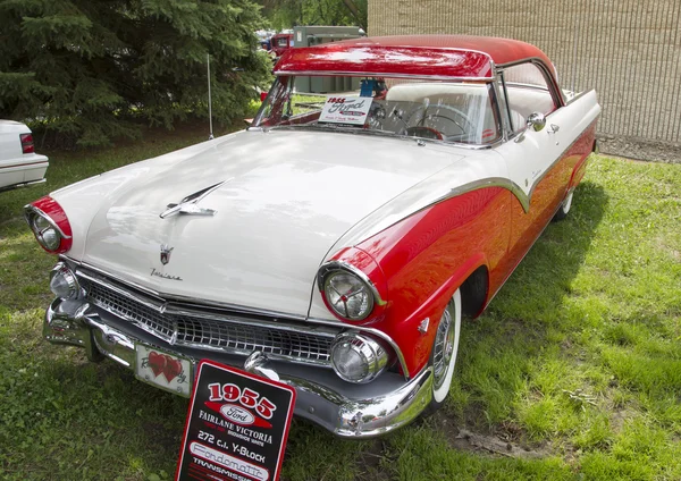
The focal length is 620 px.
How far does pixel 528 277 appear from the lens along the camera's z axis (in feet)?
14.0

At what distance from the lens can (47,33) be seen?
720cm

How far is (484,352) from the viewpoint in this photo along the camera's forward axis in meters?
3.32

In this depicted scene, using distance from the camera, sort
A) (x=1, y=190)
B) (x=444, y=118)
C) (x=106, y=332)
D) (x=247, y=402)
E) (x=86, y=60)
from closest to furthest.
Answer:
(x=247, y=402)
(x=106, y=332)
(x=444, y=118)
(x=1, y=190)
(x=86, y=60)

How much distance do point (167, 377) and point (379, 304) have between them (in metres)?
0.94

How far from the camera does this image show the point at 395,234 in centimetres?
229

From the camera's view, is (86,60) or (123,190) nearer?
(123,190)

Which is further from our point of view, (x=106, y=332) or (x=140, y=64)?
(x=140, y=64)

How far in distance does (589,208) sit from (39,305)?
14.9 feet

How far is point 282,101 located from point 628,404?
8.72 ft

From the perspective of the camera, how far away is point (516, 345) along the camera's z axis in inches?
134

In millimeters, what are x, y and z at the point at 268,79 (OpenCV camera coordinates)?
(-1113, -2480, 9578)

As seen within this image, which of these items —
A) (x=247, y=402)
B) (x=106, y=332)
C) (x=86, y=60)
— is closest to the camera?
(x=247, y=402)

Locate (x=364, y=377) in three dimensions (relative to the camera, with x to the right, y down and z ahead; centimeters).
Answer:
(9, 48, 219)

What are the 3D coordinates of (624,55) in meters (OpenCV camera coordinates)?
(3.74, -2.44, 8.15)

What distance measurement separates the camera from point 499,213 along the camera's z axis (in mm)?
3115

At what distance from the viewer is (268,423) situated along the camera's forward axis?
2.11 meters

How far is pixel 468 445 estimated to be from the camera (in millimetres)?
2688

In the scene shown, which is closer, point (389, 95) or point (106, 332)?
point (106, 332)

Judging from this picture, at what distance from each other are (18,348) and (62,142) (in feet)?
18.8

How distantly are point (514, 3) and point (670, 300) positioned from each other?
640cm

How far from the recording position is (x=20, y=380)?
10.3ft

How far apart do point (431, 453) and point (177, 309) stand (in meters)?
1.20
